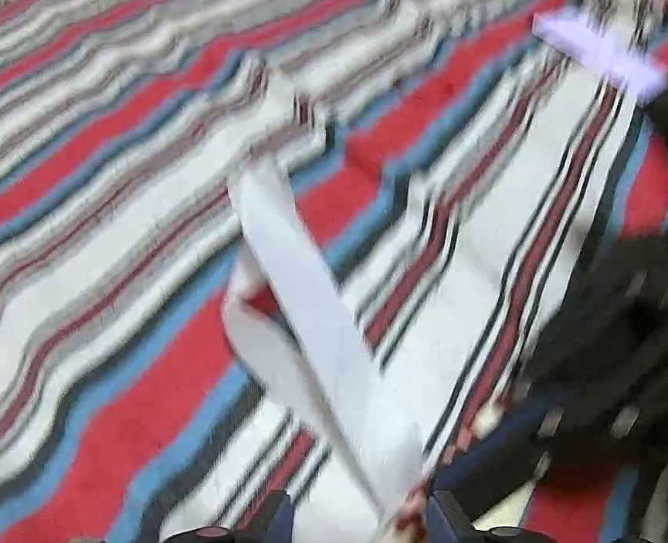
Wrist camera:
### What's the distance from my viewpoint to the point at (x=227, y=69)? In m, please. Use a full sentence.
In camera coordinates, the point at (x=227, y=69) has a depth of 0.391 m.

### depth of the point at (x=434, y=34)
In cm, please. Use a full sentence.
The distance between the lens and the point at (x=434, y=34) is 44.8 cm.

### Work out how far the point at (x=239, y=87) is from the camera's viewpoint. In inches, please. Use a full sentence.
The estimated depth of the point at (x=239, y=87) from the camera is 14.6 in.

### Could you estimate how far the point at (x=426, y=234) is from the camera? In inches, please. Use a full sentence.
The range from the camera to the point at (x=426, y=234) is 10.9 in.

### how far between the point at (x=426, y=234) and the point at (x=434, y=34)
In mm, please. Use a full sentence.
The actual distance between the point at (x=426, y=234) and the point at (x=434, y=34) is close to 251 mm.

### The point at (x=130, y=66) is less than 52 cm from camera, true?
yes

